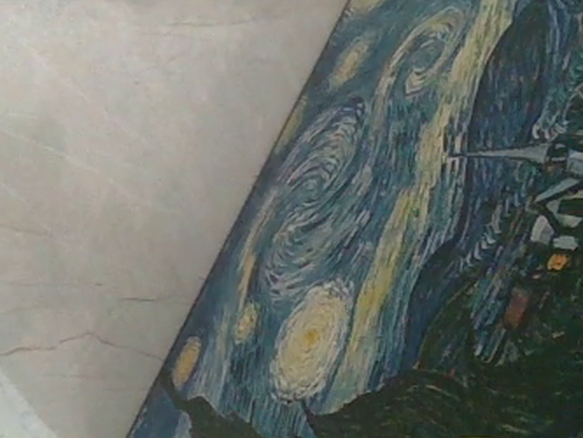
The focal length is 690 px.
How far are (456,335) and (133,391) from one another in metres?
0.145

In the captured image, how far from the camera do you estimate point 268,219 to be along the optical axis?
0.757ft

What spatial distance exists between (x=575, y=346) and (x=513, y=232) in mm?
29

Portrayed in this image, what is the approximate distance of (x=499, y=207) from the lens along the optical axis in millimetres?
143

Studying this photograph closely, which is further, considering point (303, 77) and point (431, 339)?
point (303, 77)

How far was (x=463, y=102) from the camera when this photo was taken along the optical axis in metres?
0.169

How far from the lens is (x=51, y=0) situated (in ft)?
0.733

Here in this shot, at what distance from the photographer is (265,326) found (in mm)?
200

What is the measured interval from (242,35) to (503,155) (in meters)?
0.130

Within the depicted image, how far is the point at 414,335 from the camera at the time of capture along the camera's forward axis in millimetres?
147

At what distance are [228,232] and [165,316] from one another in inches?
1.50

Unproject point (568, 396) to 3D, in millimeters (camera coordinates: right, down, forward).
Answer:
(44, 28, 110)

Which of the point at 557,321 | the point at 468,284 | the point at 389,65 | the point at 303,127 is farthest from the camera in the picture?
the point at 303,127

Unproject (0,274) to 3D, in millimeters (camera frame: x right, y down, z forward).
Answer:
(-97, 18, 225)

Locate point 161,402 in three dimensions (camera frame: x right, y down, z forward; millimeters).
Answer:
(-45, 63, 234)

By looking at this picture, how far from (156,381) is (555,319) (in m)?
0.162

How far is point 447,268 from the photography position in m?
0.148

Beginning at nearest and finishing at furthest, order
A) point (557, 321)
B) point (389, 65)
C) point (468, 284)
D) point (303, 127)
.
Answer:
point (557, 321), point (468, 284), point (389, 65), point (303, 127)

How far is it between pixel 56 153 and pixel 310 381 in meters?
0.119

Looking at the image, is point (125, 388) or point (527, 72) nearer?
point (527, 72)

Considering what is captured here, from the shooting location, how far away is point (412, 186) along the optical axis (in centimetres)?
17.1

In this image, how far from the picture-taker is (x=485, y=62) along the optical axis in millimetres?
169
